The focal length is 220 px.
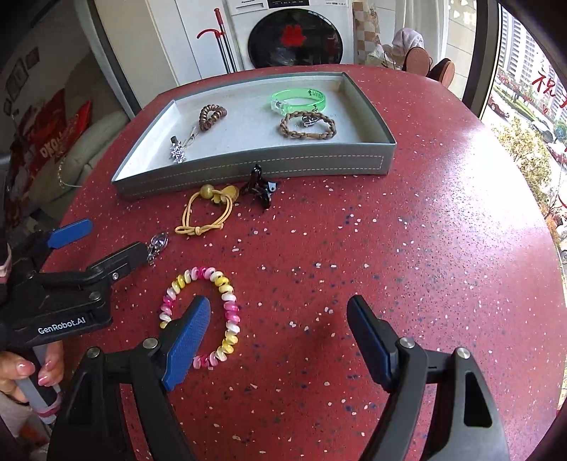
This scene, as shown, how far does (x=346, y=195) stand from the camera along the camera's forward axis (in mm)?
173

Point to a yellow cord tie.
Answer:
(205,210)

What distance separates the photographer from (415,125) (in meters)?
0.22

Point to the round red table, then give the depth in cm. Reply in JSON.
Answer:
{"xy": [425, 231], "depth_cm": 14.6}

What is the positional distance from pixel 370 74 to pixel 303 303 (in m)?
0.47

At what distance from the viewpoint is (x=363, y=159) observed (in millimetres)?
164

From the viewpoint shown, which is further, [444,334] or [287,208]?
[287,208]

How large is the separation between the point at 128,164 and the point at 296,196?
209 millimetres

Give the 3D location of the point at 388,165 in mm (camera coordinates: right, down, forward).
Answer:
(99, -68, 167)

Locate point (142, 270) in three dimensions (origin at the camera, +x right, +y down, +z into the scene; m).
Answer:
(-0.120, 0.025, 0.166)

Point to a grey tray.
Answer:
(247, 168)

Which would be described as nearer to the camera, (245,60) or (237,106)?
(237,106)

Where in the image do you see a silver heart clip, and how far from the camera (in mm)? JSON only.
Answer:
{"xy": [157, 243], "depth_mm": 171}

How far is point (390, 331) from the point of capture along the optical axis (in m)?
0.08

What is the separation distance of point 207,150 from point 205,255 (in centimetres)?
13.5

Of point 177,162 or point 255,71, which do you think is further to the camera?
point 255,71

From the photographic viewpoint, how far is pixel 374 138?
189mm

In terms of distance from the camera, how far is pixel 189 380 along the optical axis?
11.7 centimetres

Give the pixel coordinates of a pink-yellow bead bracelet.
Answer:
[232, 307]

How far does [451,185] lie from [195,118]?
354mm

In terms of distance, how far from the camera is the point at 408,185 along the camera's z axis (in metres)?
0.17

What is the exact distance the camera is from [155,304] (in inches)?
5.84
